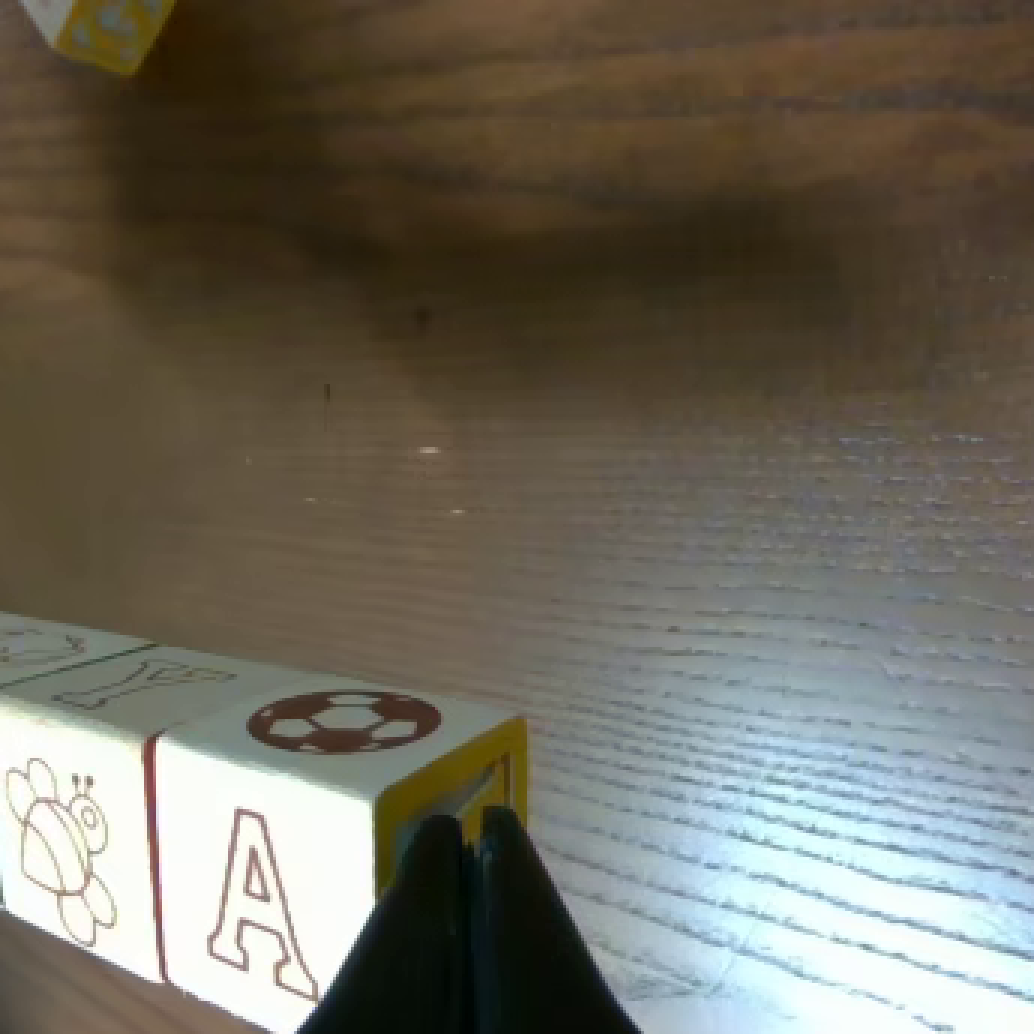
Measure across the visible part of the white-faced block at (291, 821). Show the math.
True size ≈ 4.0 cm
Edges: (166, 940), (426, 696)
Apparent size = √((426 − 166)² + (940 − 696)²) = 357 px
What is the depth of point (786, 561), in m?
0.204
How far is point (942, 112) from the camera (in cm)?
18.0
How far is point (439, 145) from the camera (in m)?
0.242
